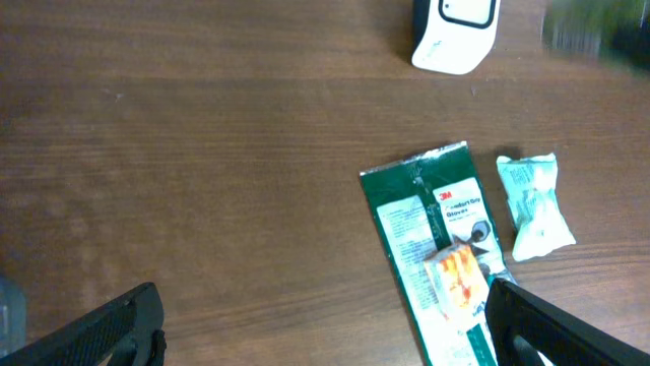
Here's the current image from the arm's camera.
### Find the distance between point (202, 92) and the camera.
14.4 in

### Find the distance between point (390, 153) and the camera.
15.6 in

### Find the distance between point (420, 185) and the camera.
15.1 in

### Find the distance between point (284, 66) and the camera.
15.5 in

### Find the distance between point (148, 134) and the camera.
13.4 in

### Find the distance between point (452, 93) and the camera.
17.3 in

